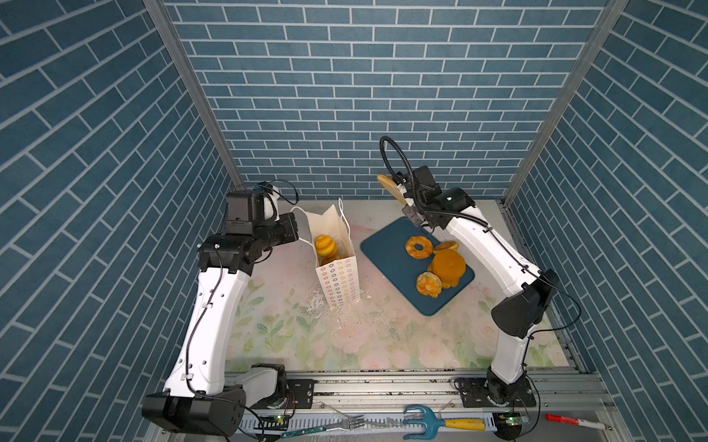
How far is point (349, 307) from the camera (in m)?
0.922
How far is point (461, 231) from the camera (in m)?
0.538
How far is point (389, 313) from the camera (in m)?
0.911
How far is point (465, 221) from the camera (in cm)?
53.2
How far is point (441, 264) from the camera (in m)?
0.929
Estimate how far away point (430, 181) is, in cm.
61.8
